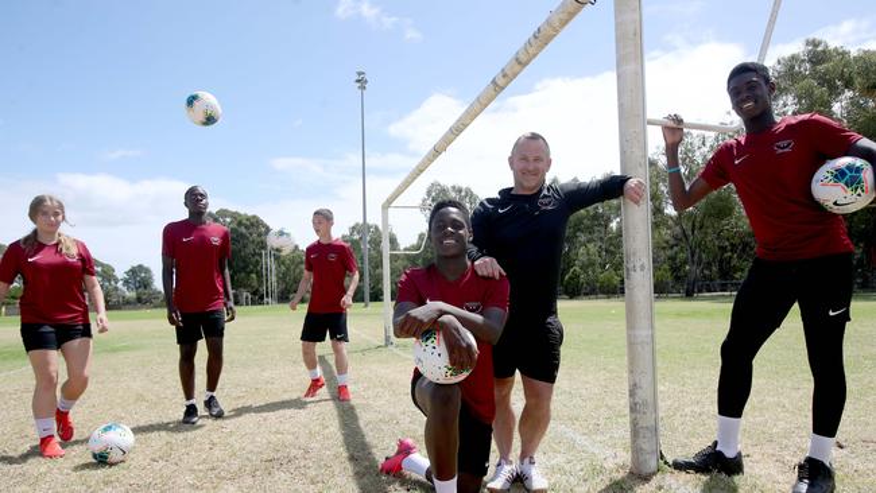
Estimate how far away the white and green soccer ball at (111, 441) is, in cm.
434.4
